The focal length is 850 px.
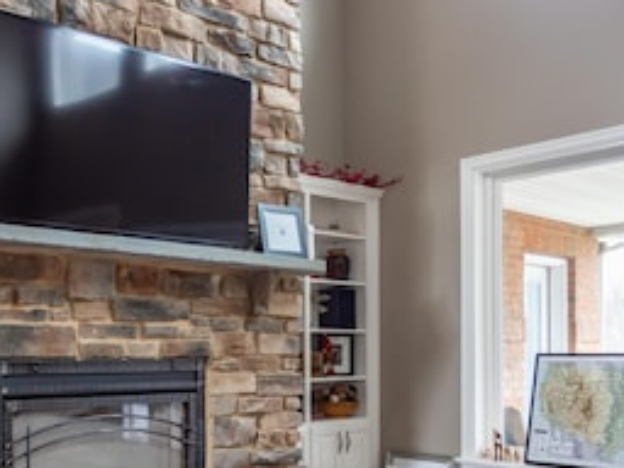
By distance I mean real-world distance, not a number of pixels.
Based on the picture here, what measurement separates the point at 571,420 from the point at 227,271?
209 cm

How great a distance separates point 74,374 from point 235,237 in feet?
2.98

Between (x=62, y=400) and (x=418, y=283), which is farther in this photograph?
(x=418, y=283)

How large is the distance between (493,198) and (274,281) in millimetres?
1789

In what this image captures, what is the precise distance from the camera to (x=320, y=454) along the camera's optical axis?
16.0ft

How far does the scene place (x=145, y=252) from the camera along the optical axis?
121 inches

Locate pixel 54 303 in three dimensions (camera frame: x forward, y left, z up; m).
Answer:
(3.06, 0.96, -0.26)

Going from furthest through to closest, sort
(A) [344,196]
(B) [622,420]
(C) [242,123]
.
(A) [344,196] > (B) [622,420] > (C) [242,123]

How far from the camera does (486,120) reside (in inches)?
197

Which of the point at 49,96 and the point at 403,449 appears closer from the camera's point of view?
the point at 49,96

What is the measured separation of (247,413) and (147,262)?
86 cm

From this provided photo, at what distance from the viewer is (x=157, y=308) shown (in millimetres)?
3399

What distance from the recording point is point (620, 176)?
539 centimetres

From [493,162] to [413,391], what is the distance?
1398 millimetres

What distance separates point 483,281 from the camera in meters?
5.03

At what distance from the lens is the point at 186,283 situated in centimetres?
353

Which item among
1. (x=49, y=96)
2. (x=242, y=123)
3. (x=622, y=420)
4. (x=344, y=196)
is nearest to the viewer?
(x=49, y=96)

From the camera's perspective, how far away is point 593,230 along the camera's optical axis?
660 cm

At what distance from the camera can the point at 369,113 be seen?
219 inches

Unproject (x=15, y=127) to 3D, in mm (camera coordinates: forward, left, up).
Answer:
(2895, 1033, 371)

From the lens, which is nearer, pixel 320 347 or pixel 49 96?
pixel 49 96

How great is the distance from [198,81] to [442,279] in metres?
2.16

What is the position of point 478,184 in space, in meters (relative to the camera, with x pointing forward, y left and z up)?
(5.03, -0.92, 0.27)
